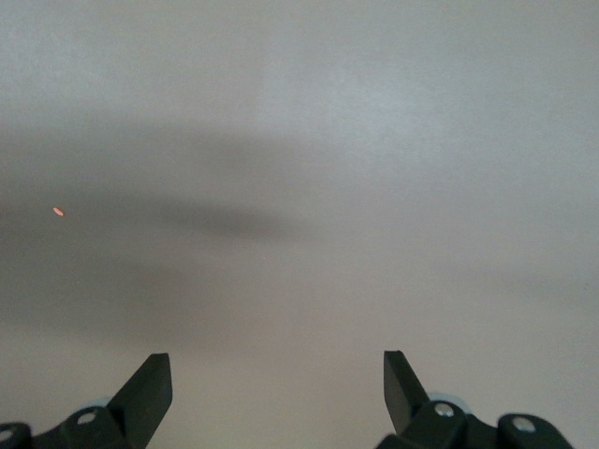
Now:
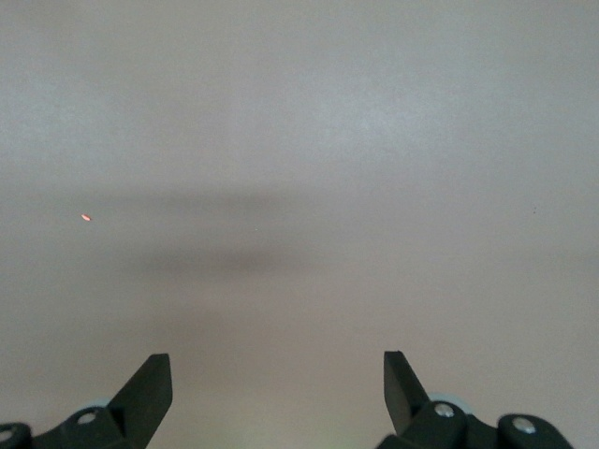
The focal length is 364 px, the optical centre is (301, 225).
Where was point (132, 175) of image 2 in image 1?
[122, 171]
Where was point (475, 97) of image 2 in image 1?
[552, 150]
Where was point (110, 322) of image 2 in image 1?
[74, 335]
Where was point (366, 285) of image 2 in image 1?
[378, 339]
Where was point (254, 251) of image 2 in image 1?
[256, 282]
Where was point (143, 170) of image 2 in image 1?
[137, 168]
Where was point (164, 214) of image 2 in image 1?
[155, 224]
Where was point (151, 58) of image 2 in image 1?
[166, 29]
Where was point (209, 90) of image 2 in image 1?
[234, 83]
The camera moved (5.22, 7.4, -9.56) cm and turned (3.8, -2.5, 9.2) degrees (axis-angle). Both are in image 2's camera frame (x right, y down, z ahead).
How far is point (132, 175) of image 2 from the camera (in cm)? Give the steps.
Same point in image 1: (122, 171)
Lens distortion: small
Without the rotation = (122, 171) rotated by (-3.8, 2.5, -9.2) degrees = (138, 223)
Parallax in y = 223 - 175 = 48 px
Pixels from centre = 223 - 225 = -2 px
Depth = (focal length · move down - pixels from centre · move ahead) / parallax = (364 · 7.4 - (-2) · (-9.56)) / 48 = (2693.6 - 19.12) / 48 = 2674.48 / 48 = 55.7 cm
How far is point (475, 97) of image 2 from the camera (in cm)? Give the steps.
Same point in image 1: (552, 150)
Lens distortion: small
Without the rotation = (552, 150) rotated by (-3.8, 2.5, -9.2) degrees = (558, 132)
Parallax in x = 558 - 475 = 83 px
Pixels from centre = 558 - 301 = 257 px
Depth = (focal length · move right - pixels from centre · move ahead) / parallax = (364 · 5.22 - 257 · (-9.56)) / 83 = (1900.08 - (-2456.92)) / 83 = 4357 / 83 = 52.5 cm
